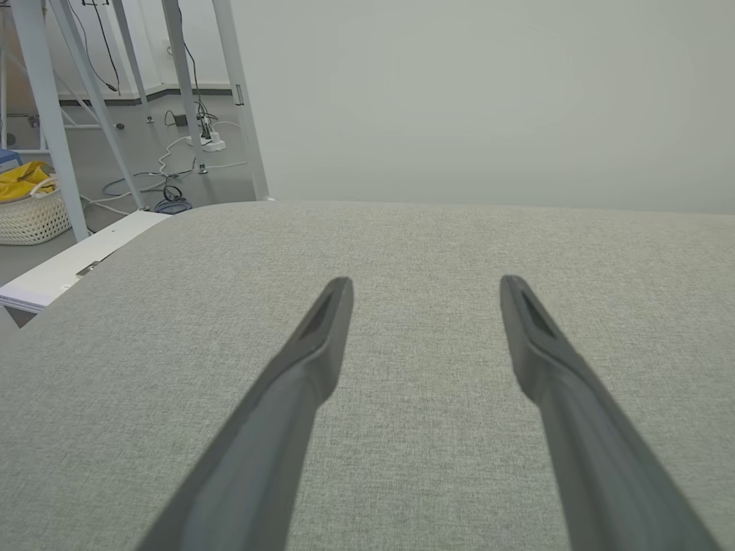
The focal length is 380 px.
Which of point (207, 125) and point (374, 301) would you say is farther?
point (207, 125)

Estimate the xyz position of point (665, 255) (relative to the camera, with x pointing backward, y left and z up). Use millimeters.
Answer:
(-333, -294, 20)

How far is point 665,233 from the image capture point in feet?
1.229

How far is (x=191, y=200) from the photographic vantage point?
1428 mm

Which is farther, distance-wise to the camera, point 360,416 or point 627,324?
point 627,324

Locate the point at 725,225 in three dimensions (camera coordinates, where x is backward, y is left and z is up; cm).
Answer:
(-39.8, -43.7, 6.1)

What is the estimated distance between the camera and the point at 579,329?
26.3 centimetres

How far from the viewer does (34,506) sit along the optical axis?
206mm

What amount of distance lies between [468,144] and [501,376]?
50.6 centimetres

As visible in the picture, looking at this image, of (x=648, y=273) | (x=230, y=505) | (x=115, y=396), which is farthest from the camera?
(x=648, y=273)

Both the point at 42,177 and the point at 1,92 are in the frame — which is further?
the point at 1,92

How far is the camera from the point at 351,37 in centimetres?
57.6

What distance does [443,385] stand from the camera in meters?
0.239

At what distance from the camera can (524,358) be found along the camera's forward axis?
0.264 ft

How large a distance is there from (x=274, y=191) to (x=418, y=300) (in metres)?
0.565

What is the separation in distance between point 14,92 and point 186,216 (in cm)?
259.1

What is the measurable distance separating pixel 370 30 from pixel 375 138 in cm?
16.9

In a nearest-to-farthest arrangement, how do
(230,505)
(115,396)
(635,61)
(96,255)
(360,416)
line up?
(230,505)
(360,416)
(115,396)
(635,61)
(96,255)

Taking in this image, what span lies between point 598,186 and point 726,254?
0.341m

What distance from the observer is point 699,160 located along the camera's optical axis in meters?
0.571

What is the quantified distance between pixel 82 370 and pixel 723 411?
42.7cm

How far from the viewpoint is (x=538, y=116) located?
0.587 m

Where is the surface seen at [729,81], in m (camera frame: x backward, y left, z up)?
(-0.494, -0.565, 0.305)
